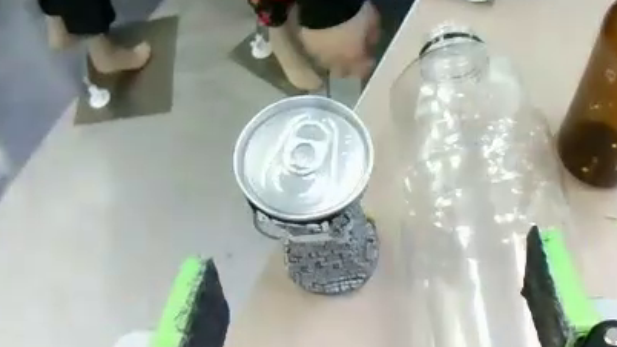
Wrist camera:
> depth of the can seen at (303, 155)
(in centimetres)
20.3 cm
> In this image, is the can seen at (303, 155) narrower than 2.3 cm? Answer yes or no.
no
